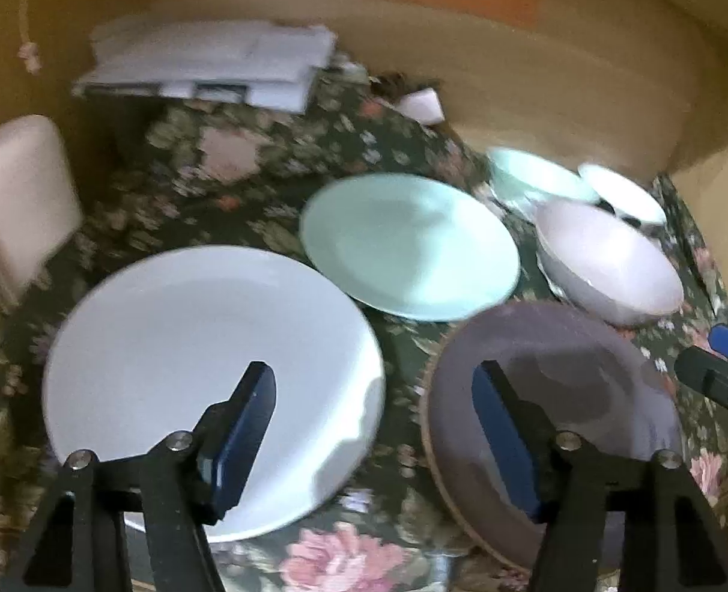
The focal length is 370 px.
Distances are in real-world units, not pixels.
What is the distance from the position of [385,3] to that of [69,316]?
0.416 meters

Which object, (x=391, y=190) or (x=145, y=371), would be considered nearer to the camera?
(x=145, y=371)

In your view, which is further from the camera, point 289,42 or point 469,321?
point 289,42

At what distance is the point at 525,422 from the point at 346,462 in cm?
10.2

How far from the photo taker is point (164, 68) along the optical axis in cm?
21.3

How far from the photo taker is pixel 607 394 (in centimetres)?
21.6

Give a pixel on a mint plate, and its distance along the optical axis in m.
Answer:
(409,252), 0.305 m

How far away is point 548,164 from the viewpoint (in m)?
0.421

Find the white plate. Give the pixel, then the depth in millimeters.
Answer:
(206, 379), 197 millimeters

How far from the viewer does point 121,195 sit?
268 mm

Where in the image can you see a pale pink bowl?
[608, 263]

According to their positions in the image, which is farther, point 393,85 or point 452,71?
point 452,71

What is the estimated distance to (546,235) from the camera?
0.984ft

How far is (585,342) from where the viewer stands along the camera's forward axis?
9.33 inches

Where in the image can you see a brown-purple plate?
(554, 413)

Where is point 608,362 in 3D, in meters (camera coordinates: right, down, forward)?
(0.183, 0.053, 0.229)

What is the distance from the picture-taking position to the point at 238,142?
0.274 m

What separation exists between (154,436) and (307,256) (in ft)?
0.532

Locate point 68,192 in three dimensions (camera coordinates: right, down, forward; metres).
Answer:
(-0.193, -0.063, 0.175)

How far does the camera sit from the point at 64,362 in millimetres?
160

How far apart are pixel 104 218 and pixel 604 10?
582 mm
